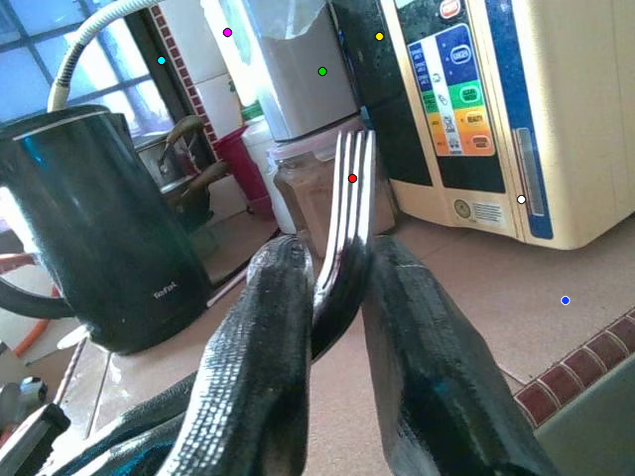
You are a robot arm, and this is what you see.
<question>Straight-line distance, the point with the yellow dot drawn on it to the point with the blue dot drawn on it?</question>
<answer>Around 27.2 centimeters.</answer>
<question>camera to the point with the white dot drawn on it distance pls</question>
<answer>Around 30.5 centimeters.</answer>
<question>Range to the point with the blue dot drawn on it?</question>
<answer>Around 28.2 centimeters.</answer>
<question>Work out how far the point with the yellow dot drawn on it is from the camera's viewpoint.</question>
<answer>Around 36.6 centimeters.</answer>
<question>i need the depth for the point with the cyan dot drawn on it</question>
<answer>Around 82.6 centimeters.</answer>
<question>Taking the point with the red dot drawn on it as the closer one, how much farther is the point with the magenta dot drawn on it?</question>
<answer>Around 38.0 centimeters.</answer>
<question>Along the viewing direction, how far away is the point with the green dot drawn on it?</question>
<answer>Around 44.4 centimeters.</answer>
